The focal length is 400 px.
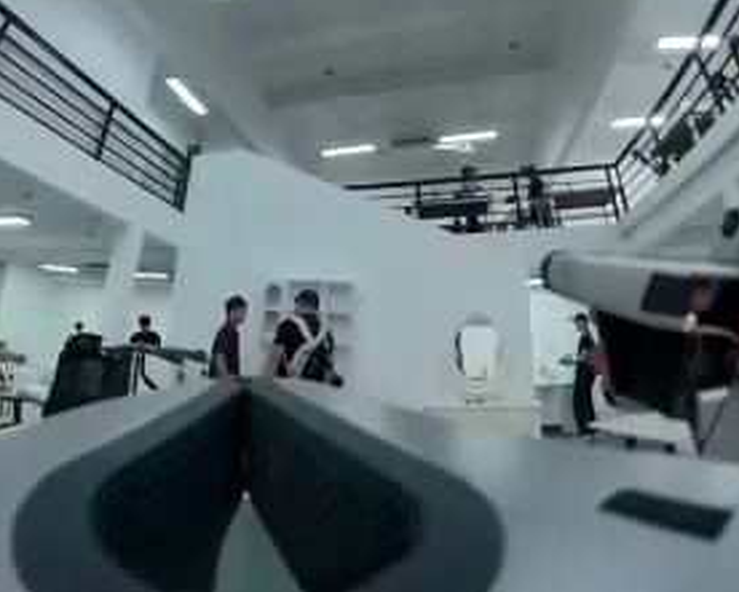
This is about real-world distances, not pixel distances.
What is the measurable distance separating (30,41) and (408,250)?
163.24 inches

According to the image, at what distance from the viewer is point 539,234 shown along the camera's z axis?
5.313 m

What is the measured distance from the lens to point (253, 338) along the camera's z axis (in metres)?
4.102

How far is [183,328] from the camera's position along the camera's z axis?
169.71 inches

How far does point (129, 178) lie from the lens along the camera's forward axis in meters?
3.628

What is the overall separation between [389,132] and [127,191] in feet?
18.696

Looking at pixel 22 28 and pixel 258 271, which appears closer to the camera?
pixel 22 28

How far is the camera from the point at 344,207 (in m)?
4.241

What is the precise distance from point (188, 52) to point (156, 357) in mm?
3943

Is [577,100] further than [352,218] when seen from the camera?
Yes

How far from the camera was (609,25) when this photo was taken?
14.580 ft

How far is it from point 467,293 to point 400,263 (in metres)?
0.688

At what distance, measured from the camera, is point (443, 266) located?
13.255ft

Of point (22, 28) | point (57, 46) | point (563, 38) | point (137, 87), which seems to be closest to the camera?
point (22, 28)

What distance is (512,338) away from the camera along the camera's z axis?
3.892m

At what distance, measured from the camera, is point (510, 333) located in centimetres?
390.0

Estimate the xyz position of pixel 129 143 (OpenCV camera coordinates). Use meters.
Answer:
(-2.700, -1.671, 3.809)

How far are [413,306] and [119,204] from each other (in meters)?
3.095

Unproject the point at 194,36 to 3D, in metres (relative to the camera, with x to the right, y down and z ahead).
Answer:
(-2.238, -3.458, 4.285)

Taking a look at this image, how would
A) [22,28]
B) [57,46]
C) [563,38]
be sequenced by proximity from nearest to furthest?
[22,28]
[57,46]
[563,38]

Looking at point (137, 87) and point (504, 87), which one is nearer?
point (137, 87)

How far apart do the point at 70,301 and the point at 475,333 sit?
6.956 meters

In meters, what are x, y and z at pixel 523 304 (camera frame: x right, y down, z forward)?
(1.433, 0.106, 3.931)
